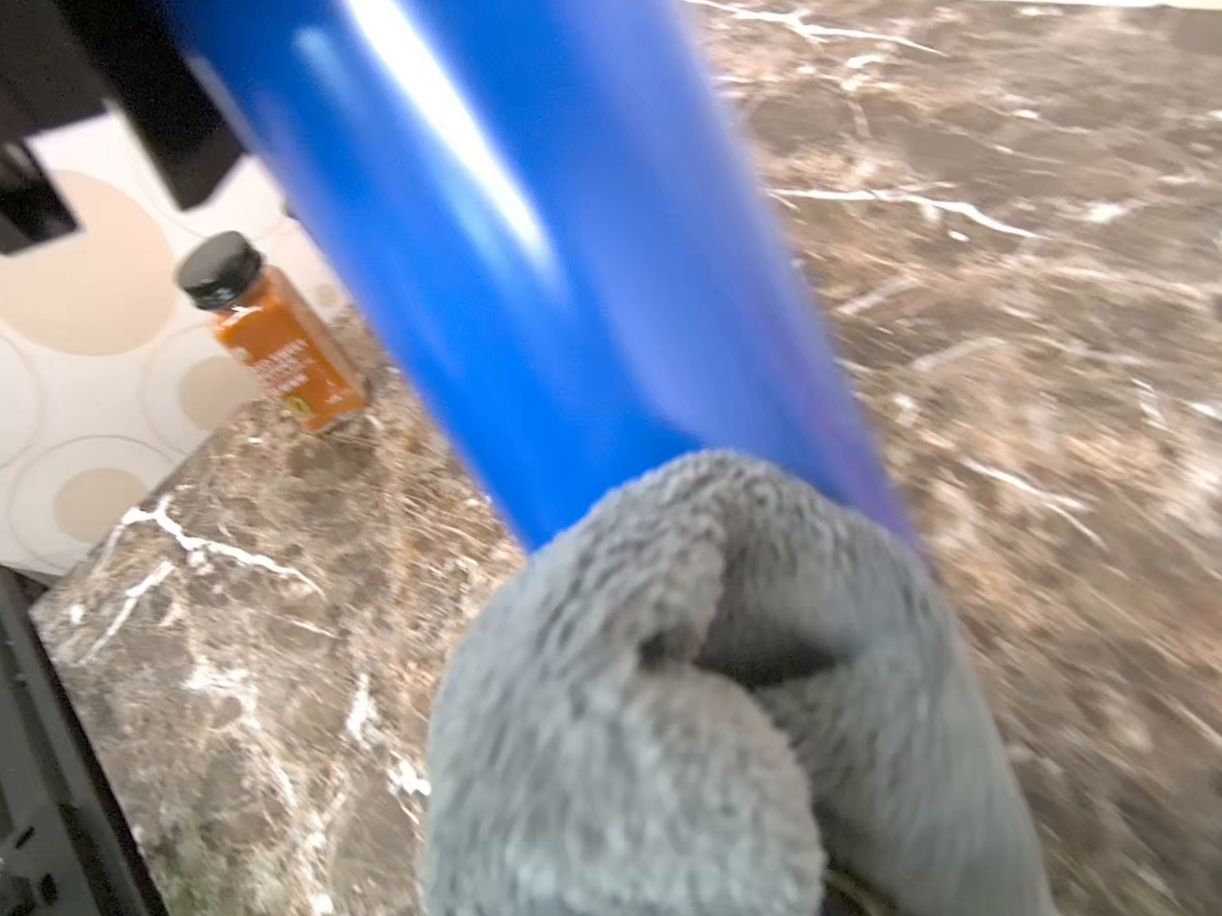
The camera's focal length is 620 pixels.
**Across, is the amber bottle bigger than 0.02 m? True or false?**
true

**The amber bottle is how far from the camera, in metres? Just the number.**
0.338

